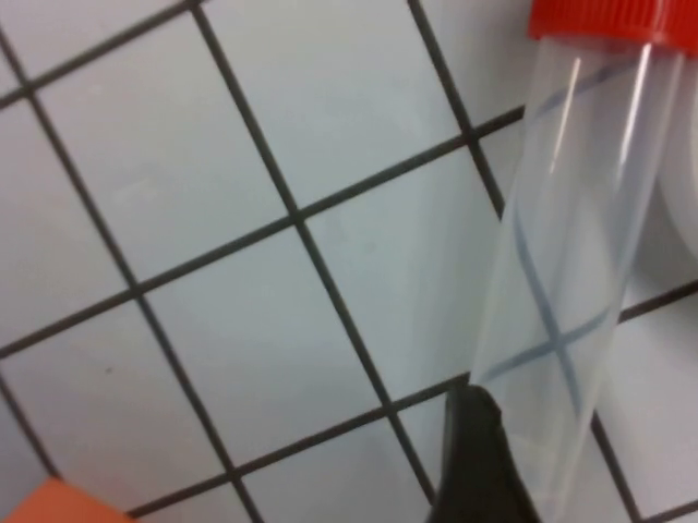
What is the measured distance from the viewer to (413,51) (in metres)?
0.137

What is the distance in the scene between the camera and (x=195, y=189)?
14.6 centimetres

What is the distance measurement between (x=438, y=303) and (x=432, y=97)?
4.4cm

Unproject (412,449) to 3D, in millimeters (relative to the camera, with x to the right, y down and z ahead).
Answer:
(14, 42, 153)

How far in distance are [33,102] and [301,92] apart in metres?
0.060

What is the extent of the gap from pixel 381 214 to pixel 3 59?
0.292ft

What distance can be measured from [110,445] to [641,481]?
0.404ft

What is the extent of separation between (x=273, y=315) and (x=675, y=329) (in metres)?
0.087

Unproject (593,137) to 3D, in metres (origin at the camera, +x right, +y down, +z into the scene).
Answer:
(0.042, -0.023, 0.116)

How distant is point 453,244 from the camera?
5.64 inches

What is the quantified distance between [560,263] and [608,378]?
38 millimetres

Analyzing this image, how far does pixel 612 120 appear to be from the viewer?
0.377 feet

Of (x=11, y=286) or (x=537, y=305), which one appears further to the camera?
(x=11, y=286)

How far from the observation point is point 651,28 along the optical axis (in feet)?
0.354

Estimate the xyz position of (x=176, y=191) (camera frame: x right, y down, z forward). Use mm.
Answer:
(-39, -17, 147)

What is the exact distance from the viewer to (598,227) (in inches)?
4.73

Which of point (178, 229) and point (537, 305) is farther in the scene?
point (178, 229)

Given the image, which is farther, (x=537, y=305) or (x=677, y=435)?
(x=677, y=435)

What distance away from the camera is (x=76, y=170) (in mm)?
149

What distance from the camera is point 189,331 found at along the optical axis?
15.3cm

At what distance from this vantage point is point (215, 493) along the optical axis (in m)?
0.160
